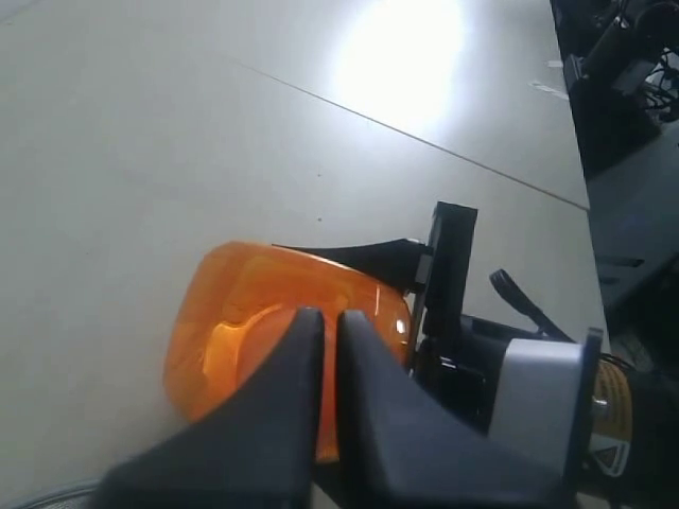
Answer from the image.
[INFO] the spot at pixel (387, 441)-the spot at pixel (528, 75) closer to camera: The spot at pixel (387, 441)
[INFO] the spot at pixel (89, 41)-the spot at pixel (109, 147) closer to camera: The spot at pixel (109, 147)
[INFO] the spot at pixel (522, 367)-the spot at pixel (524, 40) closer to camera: The spot at pixel (522, 367)
